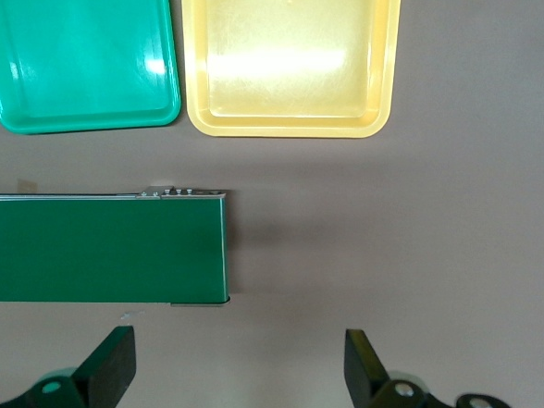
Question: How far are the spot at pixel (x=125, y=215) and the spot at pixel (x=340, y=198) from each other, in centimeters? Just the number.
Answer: 30.0

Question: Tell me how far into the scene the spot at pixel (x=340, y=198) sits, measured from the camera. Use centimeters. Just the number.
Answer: 52.6

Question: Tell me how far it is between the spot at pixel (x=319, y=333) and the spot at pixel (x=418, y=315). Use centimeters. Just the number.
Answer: 16.2

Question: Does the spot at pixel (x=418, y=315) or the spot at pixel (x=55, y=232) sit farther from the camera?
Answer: spot at pixel (x=418, y=315)

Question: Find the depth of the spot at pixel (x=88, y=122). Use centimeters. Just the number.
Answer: 48.0

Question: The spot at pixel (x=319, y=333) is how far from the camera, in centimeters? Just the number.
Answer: 58.7

